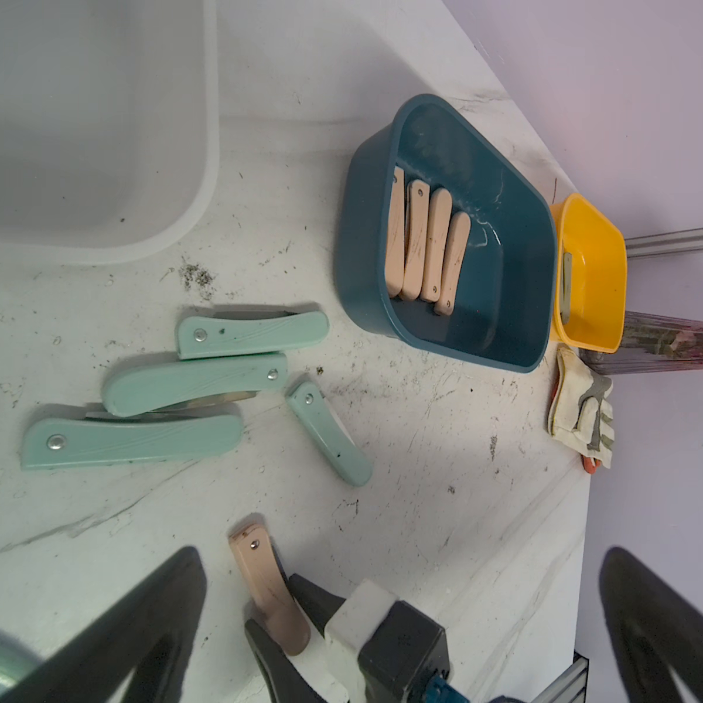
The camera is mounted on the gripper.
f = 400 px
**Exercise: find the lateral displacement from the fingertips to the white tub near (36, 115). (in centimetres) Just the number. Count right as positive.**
-16.6

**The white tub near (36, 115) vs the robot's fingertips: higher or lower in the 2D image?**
Higher

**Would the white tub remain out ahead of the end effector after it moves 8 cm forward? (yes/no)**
Yes

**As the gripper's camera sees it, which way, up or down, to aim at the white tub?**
up

